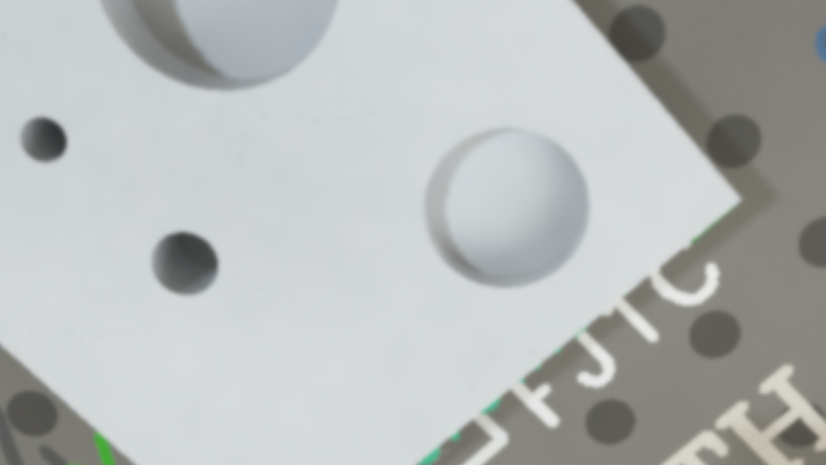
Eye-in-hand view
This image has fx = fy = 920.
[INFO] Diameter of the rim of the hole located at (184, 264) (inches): 0.4
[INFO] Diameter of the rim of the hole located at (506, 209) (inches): 1.1
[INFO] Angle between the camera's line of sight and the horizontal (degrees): 72
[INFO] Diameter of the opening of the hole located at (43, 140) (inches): 0.3
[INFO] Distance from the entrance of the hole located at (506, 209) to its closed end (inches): 0.2
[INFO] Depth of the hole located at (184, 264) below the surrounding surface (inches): 0.6
